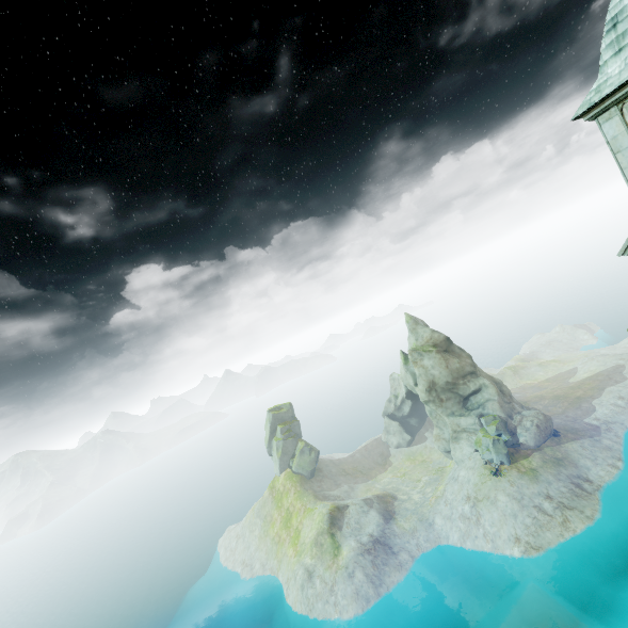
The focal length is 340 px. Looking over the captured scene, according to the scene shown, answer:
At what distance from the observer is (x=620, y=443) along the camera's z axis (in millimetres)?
56395

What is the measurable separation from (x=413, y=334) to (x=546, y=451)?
97.4ft

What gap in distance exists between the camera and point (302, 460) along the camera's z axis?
77268 mm

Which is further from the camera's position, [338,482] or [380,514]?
[338,482]

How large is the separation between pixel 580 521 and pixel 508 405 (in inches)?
805

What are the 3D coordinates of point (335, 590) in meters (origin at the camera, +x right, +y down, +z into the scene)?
(3.31, 41.89, 50.45)

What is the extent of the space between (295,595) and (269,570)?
13.5 metres

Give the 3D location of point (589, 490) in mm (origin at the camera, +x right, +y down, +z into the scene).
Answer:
(40410, 25985, 49137)

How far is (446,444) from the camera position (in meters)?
66.6

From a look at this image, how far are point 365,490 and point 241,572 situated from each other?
3045 centimetres

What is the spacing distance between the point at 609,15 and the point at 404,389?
7267cm

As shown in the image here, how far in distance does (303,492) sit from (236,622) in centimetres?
2452

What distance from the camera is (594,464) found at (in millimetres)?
52761

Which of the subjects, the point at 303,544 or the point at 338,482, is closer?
the point at 303,544

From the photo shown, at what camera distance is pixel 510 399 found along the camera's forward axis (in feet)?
212

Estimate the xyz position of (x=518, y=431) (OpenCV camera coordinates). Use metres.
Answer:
(35.22, 20.17, 57.87)

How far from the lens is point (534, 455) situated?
54402mm

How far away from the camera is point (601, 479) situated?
50.6 meters

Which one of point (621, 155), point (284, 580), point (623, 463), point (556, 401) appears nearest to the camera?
point (621, 155)

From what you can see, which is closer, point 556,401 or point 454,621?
point 454,621

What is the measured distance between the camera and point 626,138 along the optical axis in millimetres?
13634

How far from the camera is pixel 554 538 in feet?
146

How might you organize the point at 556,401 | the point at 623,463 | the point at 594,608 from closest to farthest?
the point at 594,608 < the point at 623,463 < the point at 556,401
